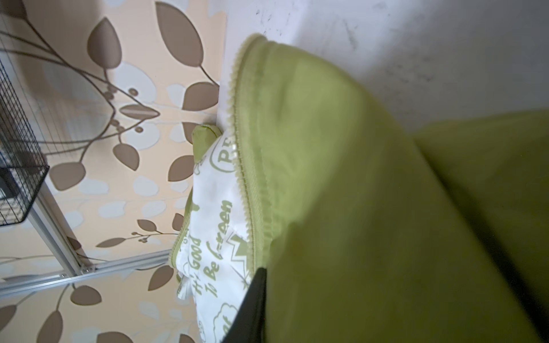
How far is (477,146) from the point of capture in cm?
6.3

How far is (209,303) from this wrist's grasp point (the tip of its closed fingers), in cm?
8.7

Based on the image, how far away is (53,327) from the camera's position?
1.904ft

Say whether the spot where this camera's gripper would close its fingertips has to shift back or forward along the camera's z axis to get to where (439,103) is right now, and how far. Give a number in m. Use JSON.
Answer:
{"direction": "back", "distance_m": 0.019}

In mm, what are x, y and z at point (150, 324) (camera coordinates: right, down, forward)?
(-442, 497, 646)

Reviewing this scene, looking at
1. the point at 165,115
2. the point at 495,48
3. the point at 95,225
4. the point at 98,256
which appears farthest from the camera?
the point at 98,256

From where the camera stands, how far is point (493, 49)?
6.2 centimetres

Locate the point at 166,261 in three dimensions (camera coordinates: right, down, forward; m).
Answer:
(-0.472, 0.365, 0.789)

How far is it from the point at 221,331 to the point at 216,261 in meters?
0.05

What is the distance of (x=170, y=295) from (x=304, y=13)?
0.91m

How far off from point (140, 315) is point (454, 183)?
0.93m

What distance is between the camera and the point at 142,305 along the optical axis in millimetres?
675

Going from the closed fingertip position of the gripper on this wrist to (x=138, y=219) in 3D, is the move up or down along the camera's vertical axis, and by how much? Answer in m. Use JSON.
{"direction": "down", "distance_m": 0.115}

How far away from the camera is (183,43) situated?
410 mm

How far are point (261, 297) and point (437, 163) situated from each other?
0.08 meters

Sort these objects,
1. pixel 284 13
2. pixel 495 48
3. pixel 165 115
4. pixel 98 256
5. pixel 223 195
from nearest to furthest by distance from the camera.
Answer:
pixel 495 48
pixel 223 195
pixel 284 13
pixel 165 115
pixel 98 256

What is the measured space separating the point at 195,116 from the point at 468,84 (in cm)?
53.5

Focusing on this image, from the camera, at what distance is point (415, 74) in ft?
0.27

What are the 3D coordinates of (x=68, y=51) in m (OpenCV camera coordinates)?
(-0.390, -0.198, 0.351)

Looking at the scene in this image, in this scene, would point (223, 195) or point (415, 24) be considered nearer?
point (415, 24)

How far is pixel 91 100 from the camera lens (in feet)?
1.32

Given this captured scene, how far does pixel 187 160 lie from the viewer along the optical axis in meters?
0.57

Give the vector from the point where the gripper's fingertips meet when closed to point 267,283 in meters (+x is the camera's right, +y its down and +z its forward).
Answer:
(-0.005, -0.006, -0.016)

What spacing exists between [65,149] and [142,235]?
380mm

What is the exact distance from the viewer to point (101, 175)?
50.1cm

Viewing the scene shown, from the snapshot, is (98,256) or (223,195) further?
(98,256)

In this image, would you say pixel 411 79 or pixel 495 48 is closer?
pixel 495 48
